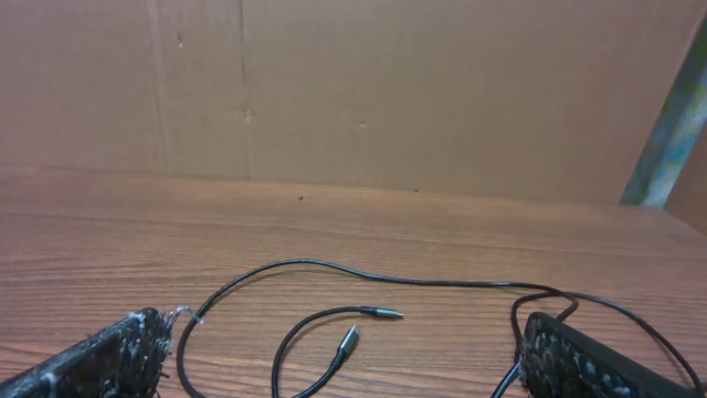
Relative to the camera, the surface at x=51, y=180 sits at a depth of 0.600 meters.
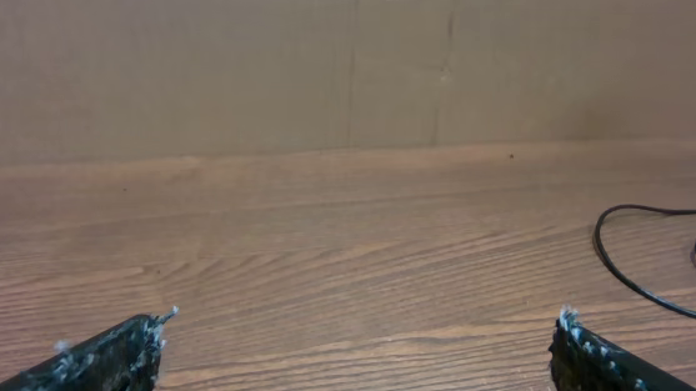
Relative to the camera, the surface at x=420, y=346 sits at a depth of 0.308 meters.
